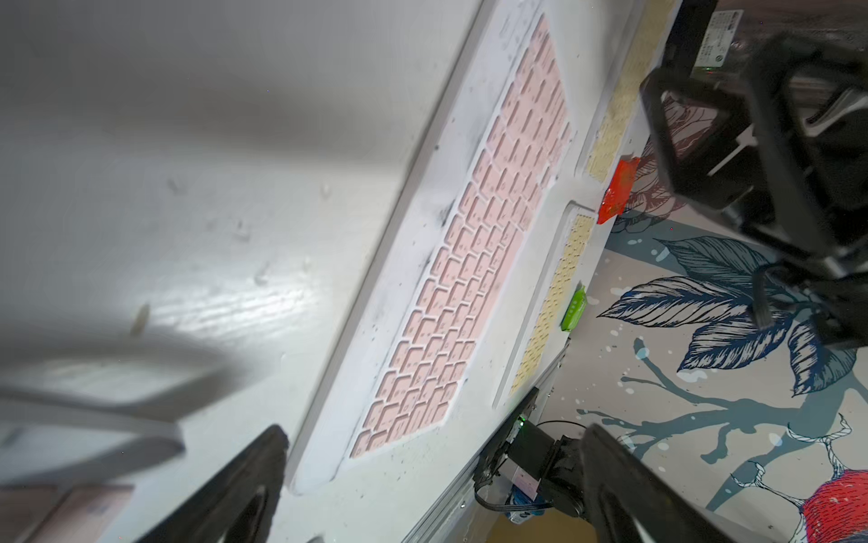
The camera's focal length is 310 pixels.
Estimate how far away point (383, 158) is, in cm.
11.0
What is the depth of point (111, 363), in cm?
7.2
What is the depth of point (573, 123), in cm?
23.6
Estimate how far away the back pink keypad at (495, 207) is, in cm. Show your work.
Real size: about 24.0 cm
Opposite edges: (393, 441), (557, 67)
Size in the image = sqrt((557 - 393)^2 + (441 - 67)^2) = 408 px
Distance = focal length * real size / size in the image = 310 * 24.0 / 408 = 18.2 cm
